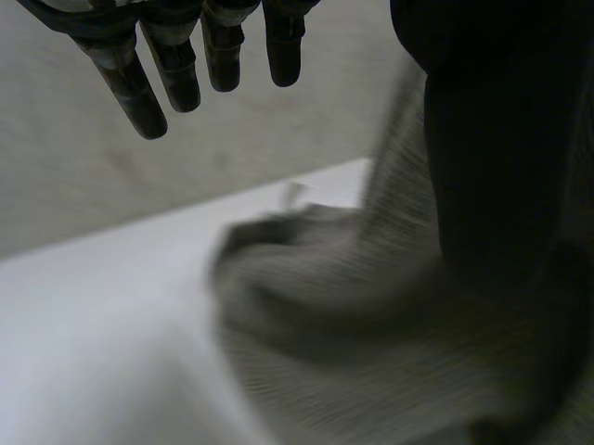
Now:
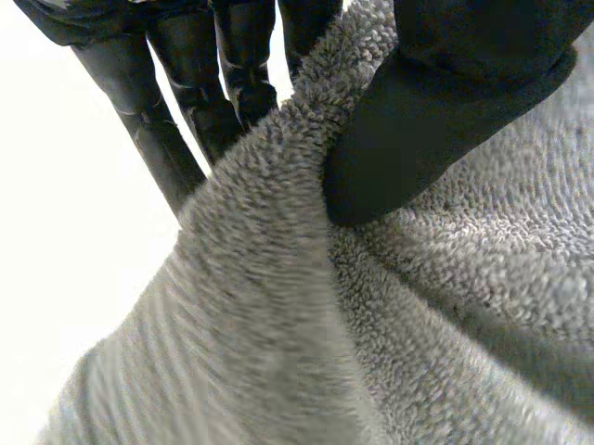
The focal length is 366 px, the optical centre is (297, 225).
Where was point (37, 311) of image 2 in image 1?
[2, 320]
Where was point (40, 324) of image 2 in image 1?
[2, 332]
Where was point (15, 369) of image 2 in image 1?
out of view
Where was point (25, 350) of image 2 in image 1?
out of view
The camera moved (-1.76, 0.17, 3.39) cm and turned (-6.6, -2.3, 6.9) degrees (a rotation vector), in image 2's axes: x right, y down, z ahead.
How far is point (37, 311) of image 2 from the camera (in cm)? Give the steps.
Match in image 1: (2, 320)
Lens distortion: small
With the camera's turn undone = (2, 320) rotated by (6.6, 2.3, -6.9) degrees = (43, 306)
Shift in x = 43 - 37 = 6 px, too small to triangulate
Depth by eye: about 37.6 cm
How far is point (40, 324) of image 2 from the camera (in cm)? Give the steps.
Match in image 1: (2, 332)
Lens distortion: small
With the camera's turn undone = (2, 332) rotated by (6.6, 2.3, -6.9) degrees = (45, 317)
Shift in y = 317 - 324 = -7 px, too small to triangulate
Depth by eye: about 35.9 cm
